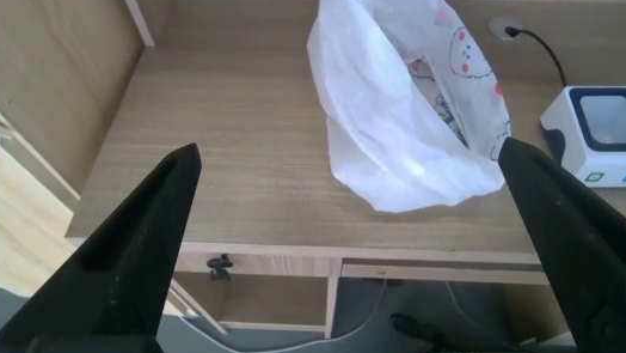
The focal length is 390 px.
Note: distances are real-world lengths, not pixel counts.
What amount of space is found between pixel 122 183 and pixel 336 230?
263mm

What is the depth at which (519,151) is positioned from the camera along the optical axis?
11.9cm

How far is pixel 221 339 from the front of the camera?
3.441 feet

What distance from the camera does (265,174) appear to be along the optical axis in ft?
1.601

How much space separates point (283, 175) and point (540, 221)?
0.393 meters

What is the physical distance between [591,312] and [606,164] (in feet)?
1.483

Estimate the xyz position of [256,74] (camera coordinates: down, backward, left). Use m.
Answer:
(-0.149, -0.583, 0.086)

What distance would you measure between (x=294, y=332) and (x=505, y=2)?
893 mm

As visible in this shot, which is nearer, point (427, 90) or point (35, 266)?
point (427, 90)

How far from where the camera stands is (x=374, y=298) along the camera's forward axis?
1.106 m

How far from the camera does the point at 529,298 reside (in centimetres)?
99.1

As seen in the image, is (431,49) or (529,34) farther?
(529,34)

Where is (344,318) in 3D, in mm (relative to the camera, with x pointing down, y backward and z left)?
(384, -1078, -81)

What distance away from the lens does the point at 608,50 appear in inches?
24.69

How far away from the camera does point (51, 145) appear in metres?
0.466

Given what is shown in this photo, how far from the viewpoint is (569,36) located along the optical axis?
0.643m

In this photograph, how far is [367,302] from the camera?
1.102m

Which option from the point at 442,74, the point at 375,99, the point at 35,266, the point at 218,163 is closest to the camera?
the point at 375,99

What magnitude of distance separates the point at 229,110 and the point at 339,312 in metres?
0.734

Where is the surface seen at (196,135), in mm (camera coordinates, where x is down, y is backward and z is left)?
(-53, -519, 155)

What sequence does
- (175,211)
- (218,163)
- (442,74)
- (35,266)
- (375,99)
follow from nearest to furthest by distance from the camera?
(175,211)
(375,99)
(218,163)
(442,74)
(35,266)

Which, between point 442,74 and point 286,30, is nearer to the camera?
point 442,74

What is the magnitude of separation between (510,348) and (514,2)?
33.26 inches
